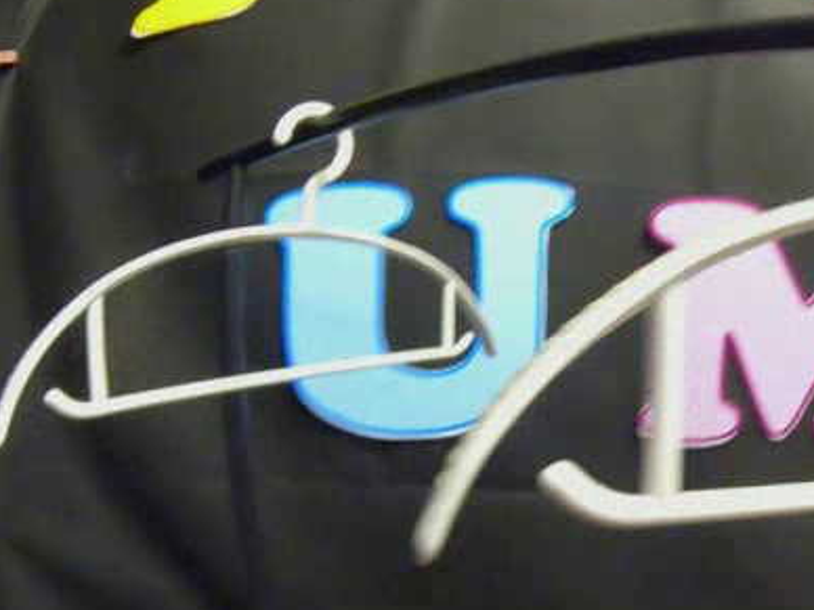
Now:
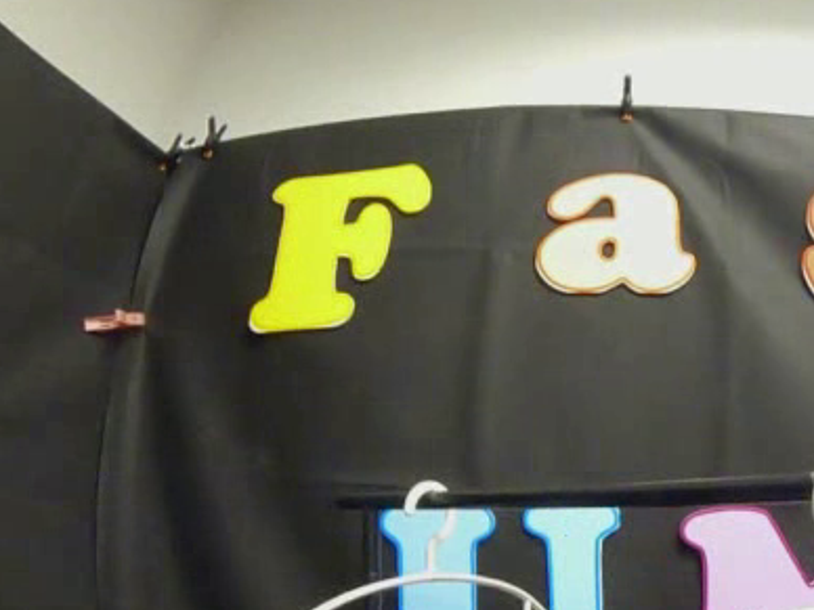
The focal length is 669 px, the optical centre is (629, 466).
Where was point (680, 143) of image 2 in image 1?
out of view
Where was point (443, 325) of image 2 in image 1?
[365, 7]
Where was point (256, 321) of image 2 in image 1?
[140, 27]
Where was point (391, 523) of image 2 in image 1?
[279, 230]
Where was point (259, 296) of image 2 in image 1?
[147, 4]
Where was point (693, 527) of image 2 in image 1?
[666, 218]
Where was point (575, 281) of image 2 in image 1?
out of view
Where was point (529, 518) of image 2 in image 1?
[456, 199]
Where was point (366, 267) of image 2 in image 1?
out of view
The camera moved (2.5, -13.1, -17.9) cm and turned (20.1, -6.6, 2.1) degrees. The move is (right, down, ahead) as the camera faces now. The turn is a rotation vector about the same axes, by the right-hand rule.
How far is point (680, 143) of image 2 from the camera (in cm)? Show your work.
Same point in image 1: out of view, so can't triangulate
Estimated depth ≈ 100.7 cm
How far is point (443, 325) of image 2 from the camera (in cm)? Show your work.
Same point in image 1: (365, 7)
Lens distortion: too large to triangulate
Estimated depth ≈ 94.0 cm
